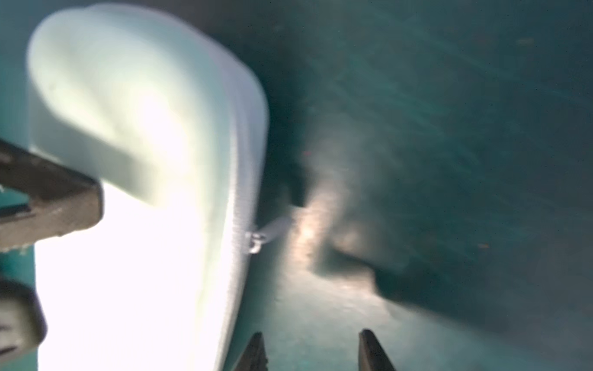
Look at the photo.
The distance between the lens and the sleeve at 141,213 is 9.4 cm.
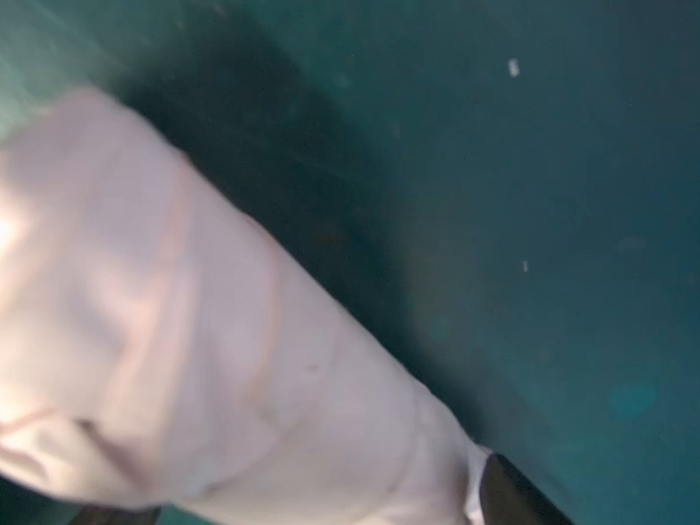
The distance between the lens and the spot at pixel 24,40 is 6.7 cm.
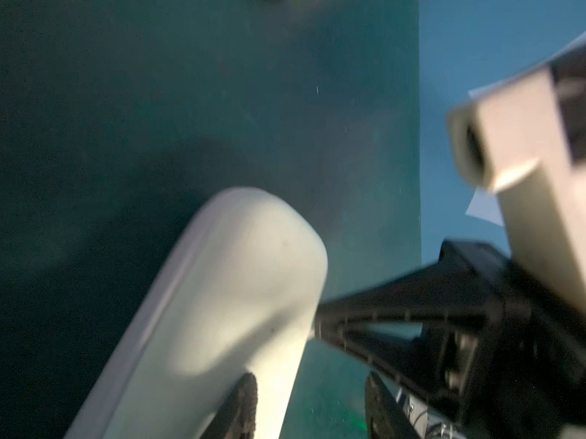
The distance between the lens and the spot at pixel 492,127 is 7.3 cm.
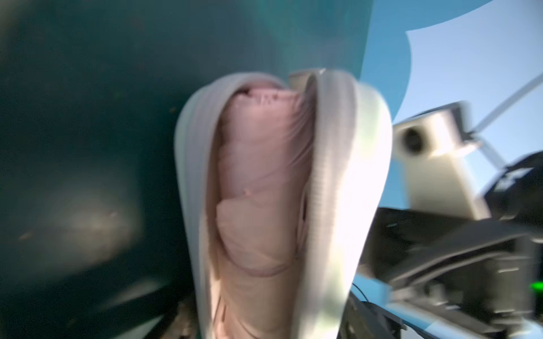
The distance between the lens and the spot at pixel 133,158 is 5.6 cm.
